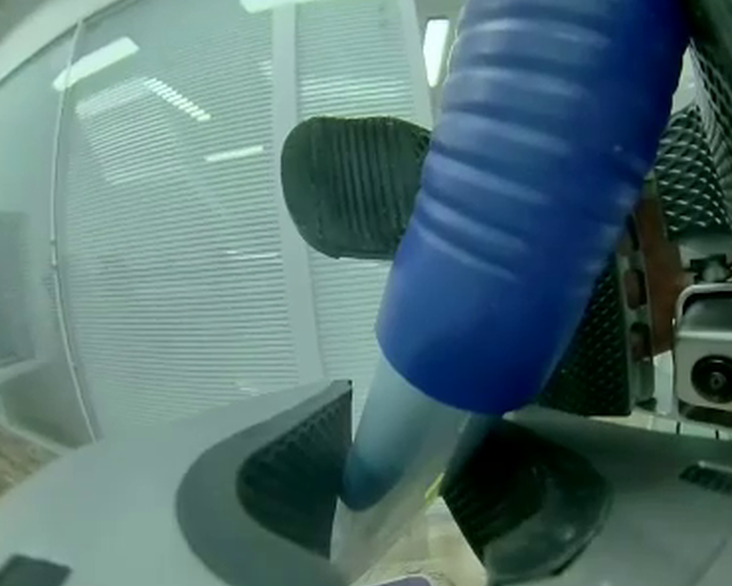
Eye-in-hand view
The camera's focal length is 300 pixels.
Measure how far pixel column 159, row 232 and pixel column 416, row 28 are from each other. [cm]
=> About 122.8 cm.
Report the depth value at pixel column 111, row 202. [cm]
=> About 102.6 cm.
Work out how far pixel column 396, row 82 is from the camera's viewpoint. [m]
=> About 0.846 m.
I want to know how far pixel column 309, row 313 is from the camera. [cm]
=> About 100.7 cm.
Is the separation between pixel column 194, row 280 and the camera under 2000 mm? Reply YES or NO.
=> YES.
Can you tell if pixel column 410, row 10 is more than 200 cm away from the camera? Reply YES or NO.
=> NO.
